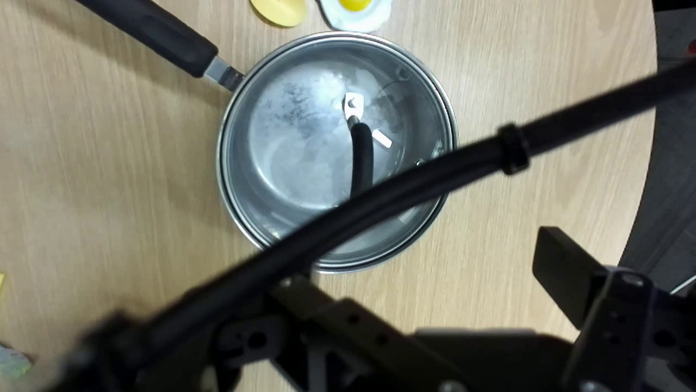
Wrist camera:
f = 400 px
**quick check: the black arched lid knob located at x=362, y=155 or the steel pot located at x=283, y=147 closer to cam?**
the black arched lid knob

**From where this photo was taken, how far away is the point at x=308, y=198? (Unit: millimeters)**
approx. 385 millimeters

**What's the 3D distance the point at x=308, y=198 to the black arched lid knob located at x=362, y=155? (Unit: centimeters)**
approx. 16.1 centimeters

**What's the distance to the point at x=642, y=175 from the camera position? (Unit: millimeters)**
approx. 473 millimeters

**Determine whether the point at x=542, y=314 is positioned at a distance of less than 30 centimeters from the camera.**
no

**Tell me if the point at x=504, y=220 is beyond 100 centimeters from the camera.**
no

